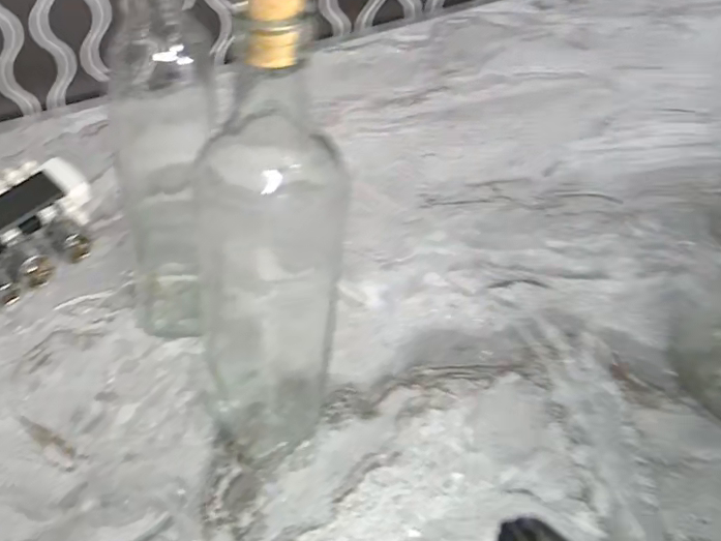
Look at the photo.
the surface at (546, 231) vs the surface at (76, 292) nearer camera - the surface at (76, 292)
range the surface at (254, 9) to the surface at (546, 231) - 363 mm
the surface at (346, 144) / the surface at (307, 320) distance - 280 mm
